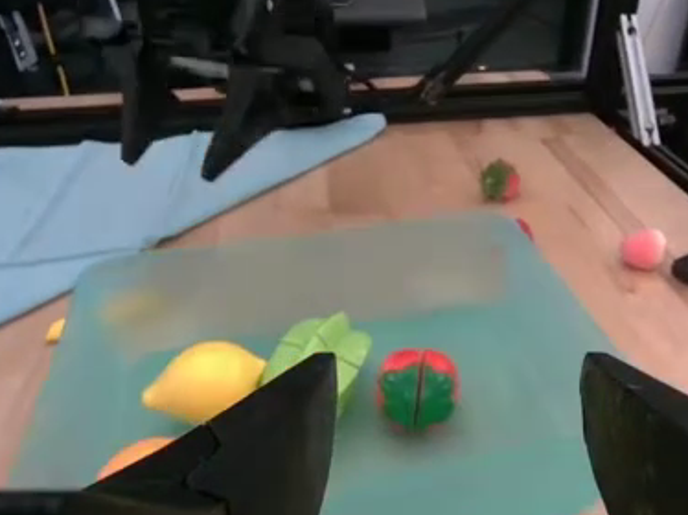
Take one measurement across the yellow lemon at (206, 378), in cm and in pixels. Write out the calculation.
Actual span ≈ 5.1 cm
Opposite edges: (161, 409), (247, 352)
Span in the image = sqrt((247 - 161)^2 + (409 - 352)^2) = 103 px
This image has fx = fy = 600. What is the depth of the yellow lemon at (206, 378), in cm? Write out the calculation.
Distance from the camera = focal length * actual span / span in the image = 600 * 5.1 / 103 = 29.7 cm
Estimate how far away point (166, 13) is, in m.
0.392
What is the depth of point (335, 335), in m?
0.323
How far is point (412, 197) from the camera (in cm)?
53.9
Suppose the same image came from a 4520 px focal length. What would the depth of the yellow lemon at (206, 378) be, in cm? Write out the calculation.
Distance from the camera = focal length * actual span / span in the image = 4520 * 5.1 / 103 = 223.8 cm
